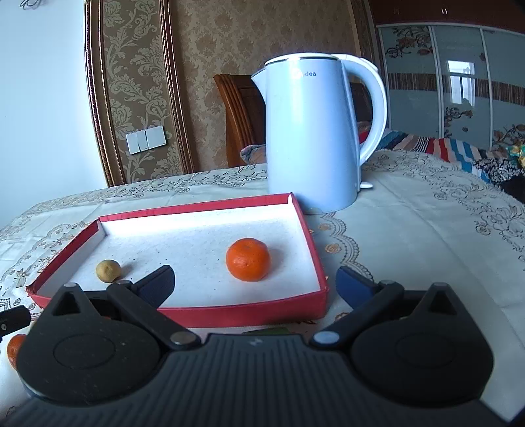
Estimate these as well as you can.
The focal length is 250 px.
Which side of the orange at (248, 258), right or left from the camera's view, is farther from the small tan fruit at (108, 270) for a hand to reach in? Right.
Looking through the back of a transparency of this image, is the white kettle on the left or right of the small tan fruit at (108, 270)? Left.
In a depth map where nearer surfaces are rendered brighter, which of the orange at (248, 258) or the white kettle would appear brighter? The orange.
